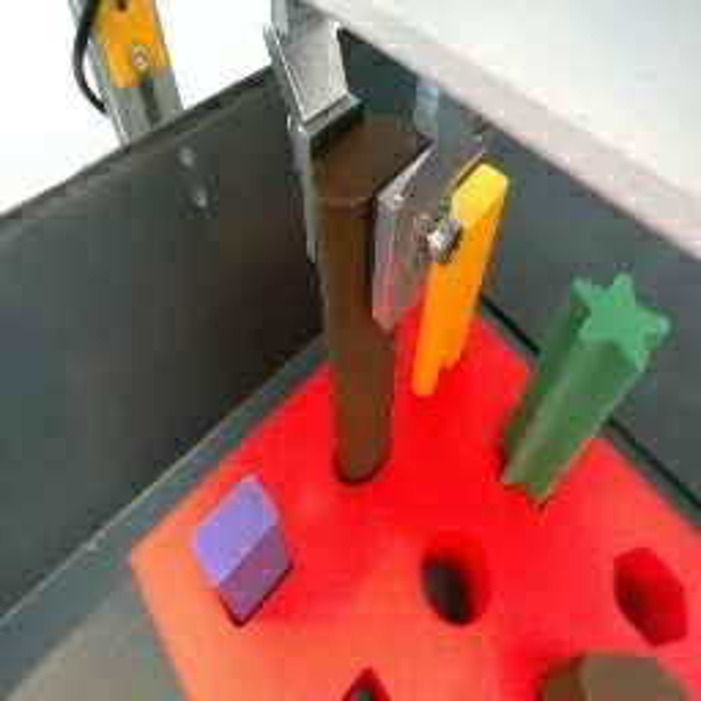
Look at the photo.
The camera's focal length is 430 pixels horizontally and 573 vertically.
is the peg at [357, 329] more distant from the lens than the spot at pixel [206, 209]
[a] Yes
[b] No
[b]
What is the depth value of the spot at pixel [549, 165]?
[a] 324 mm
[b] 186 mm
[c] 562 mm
[a]
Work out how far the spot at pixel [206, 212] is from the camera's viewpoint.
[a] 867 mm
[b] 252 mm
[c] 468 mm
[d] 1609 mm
[b]
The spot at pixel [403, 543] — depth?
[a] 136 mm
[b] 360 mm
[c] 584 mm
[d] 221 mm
[d]
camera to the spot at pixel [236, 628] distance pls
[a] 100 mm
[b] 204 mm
[b]
